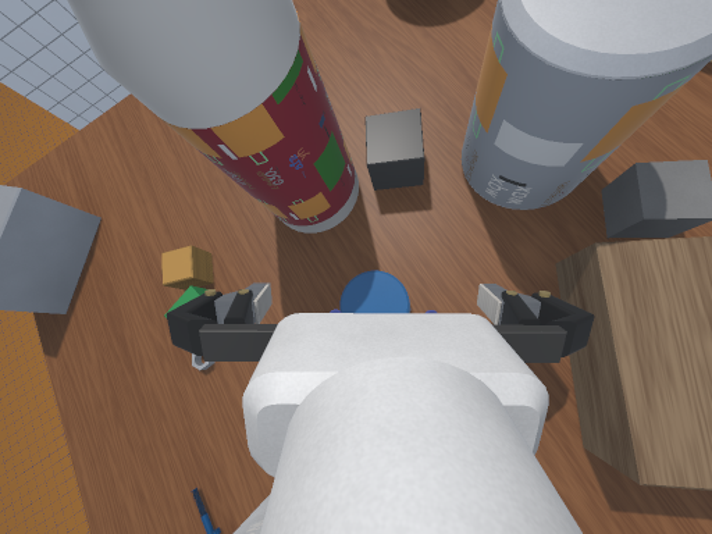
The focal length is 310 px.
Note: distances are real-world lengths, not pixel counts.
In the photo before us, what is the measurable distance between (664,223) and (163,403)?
1.039ft

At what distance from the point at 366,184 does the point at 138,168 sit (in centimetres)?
20.0

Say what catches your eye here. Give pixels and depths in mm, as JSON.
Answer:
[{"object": "nut", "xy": [199, 363], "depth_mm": 210}, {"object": "cylinder", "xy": [374, 294], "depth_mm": 177}, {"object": "can", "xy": [573, 89], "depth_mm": 102}, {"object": "bottle", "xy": [234, 95], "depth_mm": 98}, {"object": "block", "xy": [395, 149], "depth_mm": 183}, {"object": "cube", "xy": [187, 267], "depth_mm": 205}]

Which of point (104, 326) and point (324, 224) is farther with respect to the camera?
point (104, 326)

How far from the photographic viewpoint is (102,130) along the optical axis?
0.282 metres

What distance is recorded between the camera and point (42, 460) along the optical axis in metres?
1.130

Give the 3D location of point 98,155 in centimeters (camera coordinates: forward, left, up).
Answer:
(27.6, 23.2, 10.1)

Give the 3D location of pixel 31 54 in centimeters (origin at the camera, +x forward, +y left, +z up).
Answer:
(38.6, 40.8, 26.7)

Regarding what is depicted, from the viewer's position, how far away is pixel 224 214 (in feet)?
0.776

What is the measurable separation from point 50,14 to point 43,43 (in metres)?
0.038

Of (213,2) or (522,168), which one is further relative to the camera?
(522,168)

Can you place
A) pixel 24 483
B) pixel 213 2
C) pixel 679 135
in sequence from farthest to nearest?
1. pixel 24 483
2. pixel 679 135
3. pixel 213 2

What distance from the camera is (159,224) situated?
0.246m

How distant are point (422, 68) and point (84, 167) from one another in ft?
0.995

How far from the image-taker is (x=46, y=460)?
1.127 metres

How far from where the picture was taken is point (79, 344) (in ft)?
0.775

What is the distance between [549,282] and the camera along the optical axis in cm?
18.2

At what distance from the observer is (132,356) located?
0.738ft
